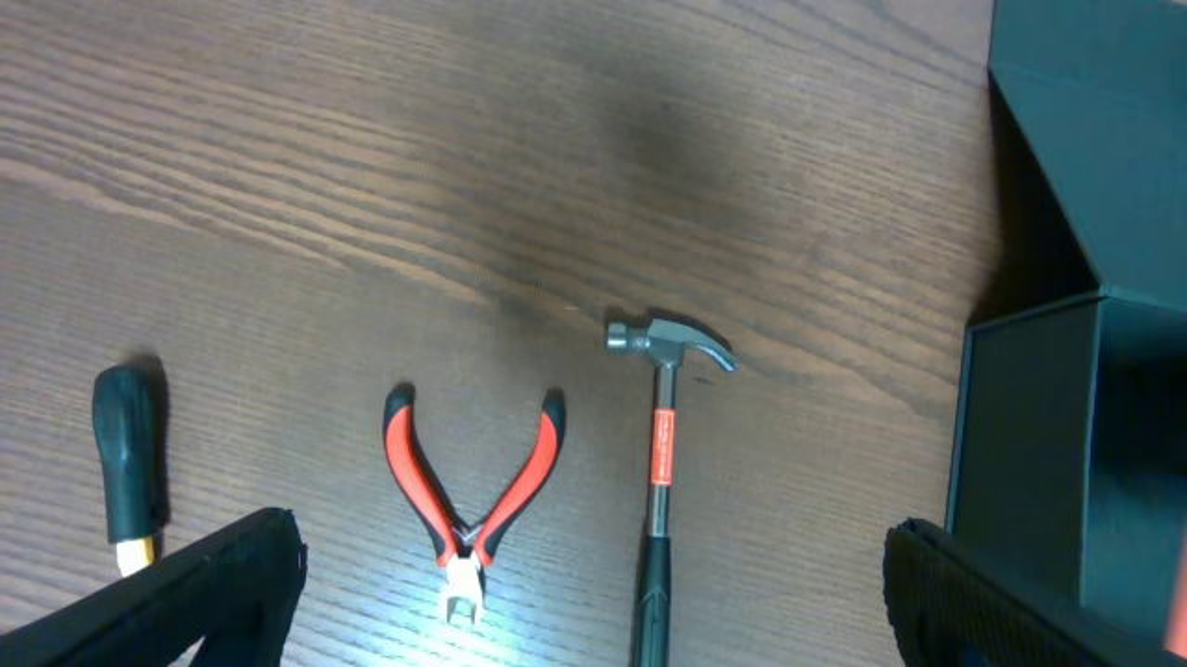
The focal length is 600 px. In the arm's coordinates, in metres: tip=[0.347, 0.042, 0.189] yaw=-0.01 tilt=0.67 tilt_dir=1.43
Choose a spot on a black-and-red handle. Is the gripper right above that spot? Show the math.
Black-and-red handle: pixel (542, 462)
Spot straight below the gripper: (552, 490)
Error right in the picture ≈ -0.005 m
Error up in the picture ≈ 0.013 m
Picture right, in the arm's axes = (cos(yaw), sin(yaw)) = (cos(-0.01), sin(-0.01)) = (1.000, -0.010)
Picture up, in the arm's axes = (-sin(yaw), cos(yaw)) = (0.010, 1.000)
Move = error right · picture right + error up · picture up = -0.005 · (1.000, -0.010) + 0.013 · (0.010, 1.000) = (-0.005, 0.013) m
Goal = tip + move = (0.347, 0.042) + (-0.005, 0.013) = (0.342, 0.055) m
Distance to move = √((-0.005)² + 0.013²) = 0.014 m
Lined up (within 0.02 m)? 0.014 < 0.02, so yes
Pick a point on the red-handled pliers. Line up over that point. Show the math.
Red-handled pliers: pixel (464, 543)
Spot straight below the gripper: (552, 490)
Error right in the picture ≈ -0.040 m
Error up in the picture ≈ -0.023 m
Picture right, in the arm's axes = (cos(yaw), sin(yaw)) = (cos(-0.01), sin(-0.01)) = (1.000, -0.010)
Picture up, in the arm's axes = (-sin(yaw), cos(yaw)) = (0.010, 1.000)
Move = error right · picture right + error up · picture up = -0.040 · (1.000, -0.010) + (-0.023) · (0.010, 1.000) = (-0.040, -0.023) m
Goal = tip + move = (0.347, 0.042) + (-0.040, -0.023) = (0.307, 0.019) m
Distance to move = √((-0.040)² + (-0.023)²) = 0.046 m
Lined up before moving (within 0.02 m)? 0.046 ≥ 0.02, so no
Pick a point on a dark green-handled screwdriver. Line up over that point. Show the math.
Dark green-handled screwdriver: pixel (125, 406)
Spot straight below the gripper: (552, 490)
Error right in the picture ≈ -0.189 m
Error up in the picture ≈ 0.035 m
Picture right, in the arm's axes = (cos(yaw), sin(yaw)) = (cos(-0.01), sin(-0.01)) = (1.000, -0.010)
Picture up, in the arm's axes = (-sin(yaw), cos(yaw)) = (0.010, 1.000)
Move = error right · picture right + error up · picture up = -0.189 · (1.000, -0.010) + 0.035 · (0.010, 1.000) = (-0.189, 0.037) m
Goal = tip + move = (0.347, 0.042) + (-0.189, 0.037) = (0.158, 0.079) m
Distance to move = √((-0.189)² + 0.037²) = 0.193 m
Lined up before moving (within 0.02 m)? 0.193 ≥ 0.02, so no
